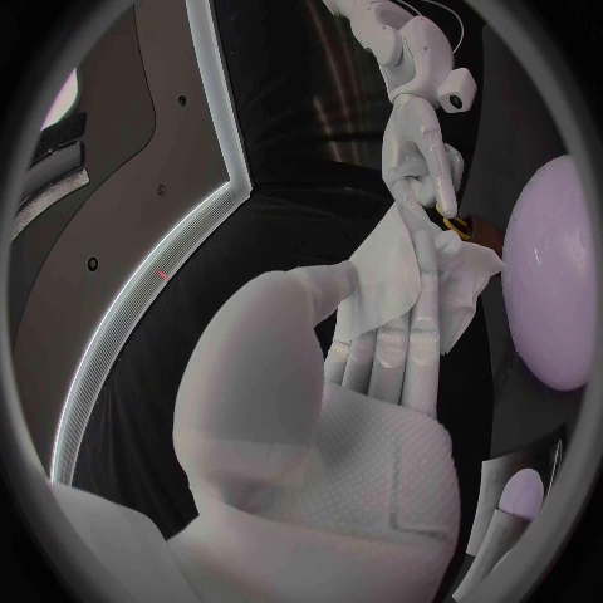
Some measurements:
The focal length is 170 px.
<question>Say the depth of point (269, 163).
A) 216.2 centimetres
B) 117.9 centimetres
C) 64.3 centimetres
D) 35.0 centimetres</question>
<answer>B)</answer>
<question>What's the camera's distance to point (162, 216)?
A) 43.2 centimetres
B) 86.9 centimetres</question>
<answer>B)</answer>
<question>Now determine: point (289, 248) or point (229, 226), which is farther from the camera?
A) point (229, 226)
B) point (289, 248)</question>
<answer>A)</answer>
<question>What's the distance from my viewpoint to point (319, 244)?
A) 307.7 centimetres
B) 164.7 centimetres
C) 88.2 centimetres
D) 574.7 centimetres</question>
<answer>C)</answer>
<question>Estimate the distance from the camera to point (195, 216).
A) 224.9 centimetres
B) 487.5 centimetres
C) 103.7 centimetres</question>
<answer>C)</answer>
<question>Would you say point (265, 124) lies more than 200 centimetres from where the camera is?
A) Yes
B) No</question>
<answer>B)</answer>
